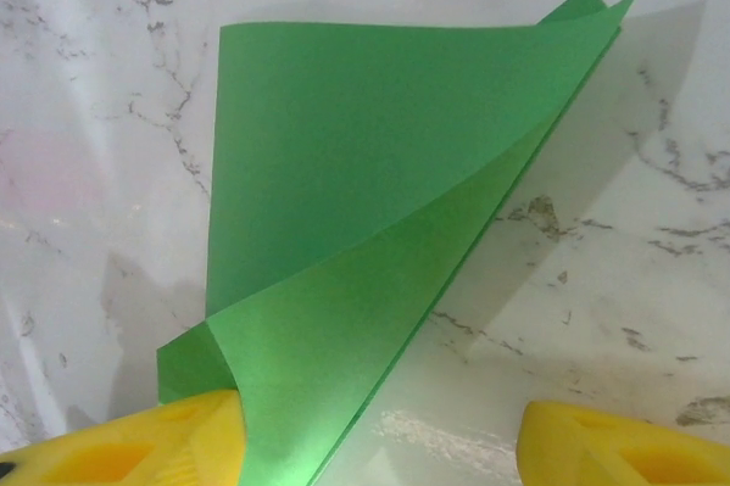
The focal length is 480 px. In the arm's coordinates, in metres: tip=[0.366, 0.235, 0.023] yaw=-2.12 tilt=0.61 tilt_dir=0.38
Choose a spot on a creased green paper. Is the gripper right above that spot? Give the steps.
Creased green paper: pixel (373, 144)
Spot straight below the gripper: (415, 395)
Gap right in the image ≈ -0.007 m
Gap up in the image ≈ 0.053 m
Image right, in the arm's axes = (cos(yaw), sin(yaw)) = (cos(-2.12), sin(-2.12)) = (-0.522, -0.853)
Image up, in the arm's axes = (-sin(yaw), cos(yaw)) = (0.853, -0.522)
Move = gap right × image right + gap up × image up = -0.007 × (-0.522, -0.853) + 0.053 × (0.853, -0.522) = (0.049, -0.022) m
New position = tip + move = (0.366, 0.235) + (0.049, -0.022) = (0.415, 0.213) m
Distance to move = √(0.049² + (-0.022)²) = 0.054 m
Lined up (within 0.02 m)? 0.054 ≥ 0.02, so no
